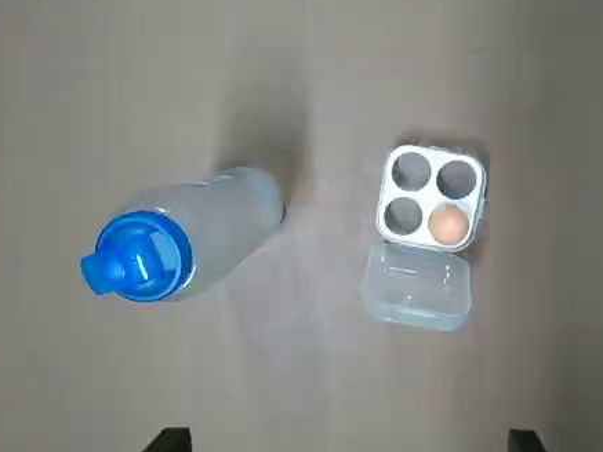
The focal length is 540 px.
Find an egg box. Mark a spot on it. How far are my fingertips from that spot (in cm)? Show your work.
Where the fingertips would meet: at (353, 437), depth: about 15.6 cm
Egg box: at (413, 179), depth: about 56.7 cm
Forward = object depth - fingertip depth = 56.7 - 15.6 = 41.1 cm
Right of the fingertips: about 4.1 cm
Down from the fingertips: about -14.0 cm
Total distance = sqrt(forward^2 + right^2 + down^2) = sqrt(41.1^2 + 4.1^2 + (-14.0)^2) = 43.6 cm
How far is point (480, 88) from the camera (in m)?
0.555
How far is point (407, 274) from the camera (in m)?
0.564
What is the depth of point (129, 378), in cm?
65.8
